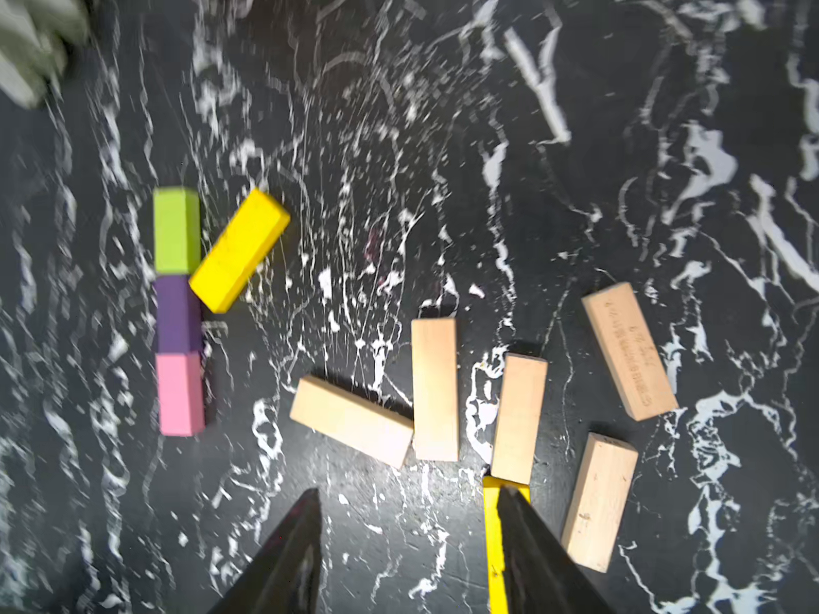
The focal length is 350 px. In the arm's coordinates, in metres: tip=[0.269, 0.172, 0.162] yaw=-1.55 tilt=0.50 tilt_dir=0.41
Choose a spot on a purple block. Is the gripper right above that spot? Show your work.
Purple block: pixel (178, 306)
Going straight down, the gripper lands at: (457, 391)
Gap right in the picture ≈ -0.219 m
Gap up in the picture ≈ 0.051 m
Picture right, in the arm's axes = (cos(yaw), sin(yaw)) = (cos(-1.55), sin(-1.55)) = (0.021, -1.000)
Picture up, in the arm's axes = (-sin(yaw), cos(yaw)) = (1.000, 0.021)
Move = gap right · picture right + gap up · picture up = -0.219 · (0.021, -1.000) + 0.051 · (1.000, 0.021) = (0.046, 0.220) m
New position = tip + move = (0.269, 0.172) + (0.046, 0.220) = (0.315, 0.392) m
Distance to move = √(0.046² + 0.220²) = 0.225 m
Lined up (within 0.02 m)? 0.225 ≥ 0.02, so no
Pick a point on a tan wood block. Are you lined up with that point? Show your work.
Tan wood block: pixel (614, 312)
Going straight down, the gripper lands at: (457, 391)
Gap right in the picture ≈ 0.094 m
Gap up in the picture ≈ 0.049 m
Picture right, in the arm's axes = (cos(yaw), sin(yaw)) = (cos(-1.55), sin(-1.55)) = (0.021, -1.000)
Picture up, in the arm's axes = (-sin(yaw), cos(yaw)) = (1.000, 0.021)
Move = gap right · picture right + gap up · picture up = 0.094 · (0.021, -1.000) + 0.049 · (1.000, 0.021) = (0.051, -0.093) m
New position = tip + move = (0.269, 0.172) + (0.051, -0.093) = (0.320, 0.079) m
Distance to move = √(0.051² + (-0.093)²) = 0.106 m
Lined up (within 0.02 m)? 0.106 ≥ 0.02, so no
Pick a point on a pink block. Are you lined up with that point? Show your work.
Pink block: pixel (178, 368)
Going straight down, the gripper lands at: (457, 391)
Gap right in the picture ≈ -0.219 m
Gap up in the picture ≈ 0.006 m
Picture right, in the arm's axes = (cos(yaw), sin(yaw)) = (cos(-1.55), sin(-1.55)) = (0.021, -1.000)
Picture up, in the arm's axes = (-sin(yaw), cos(yaw)) = (1.000, 0.021)
Move = gap right · picture right + gap up · picture up = -0.219 · (0.021, -1.000) + 0.006 · (1.000, 0.021) = (0.001, 0.219) m
New position = tip + move = (0.269, 0.172) + (0.001, 0.219) = (0.270, 0.391) m
Distance to move = √(0.001² + 0.219²) = 0.219 m
Lined up (within 0.02 m)? 0.219 ≥ 0.02, so no
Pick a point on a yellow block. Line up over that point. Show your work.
Yellow block: pixel (260, 220)
Going straight down, the gripper lands at: (457, 391)
Gap right in the picture ≈ -0.146 m
Gap up in the picture ≈ 0.110 m
Picture right, in the arm's axes = (cos(yaw), sin(yaw)) = (cos(-1.55), sin(-1.55)) = (0.021, -1.000)
Picture up, in the arm's axes = (-sin(yaw), cos(yaw)) = (1.000, 0.021)
Move = gap right · picture right + gap up · picture up = -0.146 · (0.021, -1.000) + 0.110 · (1.000, 0.021) = (0.107, 0.148) m
New position = tip + move = (0.269, 0.172) + (0.107, 0.148) = (0.376, 0.320) m
Distance to move = √(0.107² + 0.148²) = 0.183 m
Already lined up (within 0.02 m)? 0.183 ≥ 0.02, so no
